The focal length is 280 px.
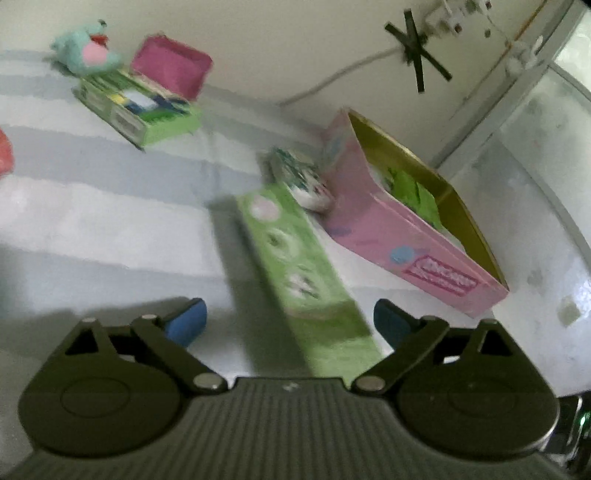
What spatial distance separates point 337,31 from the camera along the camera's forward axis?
1.157ft

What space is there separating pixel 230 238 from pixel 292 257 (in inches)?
2.14

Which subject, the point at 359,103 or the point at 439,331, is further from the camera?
the point at 359,103

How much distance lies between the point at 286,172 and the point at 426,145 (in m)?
0.55

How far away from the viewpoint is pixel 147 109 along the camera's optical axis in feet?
0.63

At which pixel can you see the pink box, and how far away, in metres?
[406, 236], 0.240 metres

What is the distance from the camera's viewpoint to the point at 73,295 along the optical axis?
106mm

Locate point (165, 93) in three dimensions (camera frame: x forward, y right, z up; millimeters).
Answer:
(225, -122, 145)

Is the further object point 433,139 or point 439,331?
point 433,139

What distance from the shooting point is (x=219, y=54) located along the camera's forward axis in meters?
0.34

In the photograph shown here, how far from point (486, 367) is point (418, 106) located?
0.61 m

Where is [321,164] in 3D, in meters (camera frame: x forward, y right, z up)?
(0.362, 0.045, 0.102)

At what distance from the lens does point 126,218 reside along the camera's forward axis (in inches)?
6.02

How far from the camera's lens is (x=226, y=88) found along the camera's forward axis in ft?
1.30

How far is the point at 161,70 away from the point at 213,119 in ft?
0.30

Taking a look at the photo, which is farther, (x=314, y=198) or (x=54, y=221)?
(x=314, y=198)

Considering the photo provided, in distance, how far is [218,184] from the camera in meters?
0.22

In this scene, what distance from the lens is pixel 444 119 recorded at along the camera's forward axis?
55.8cm
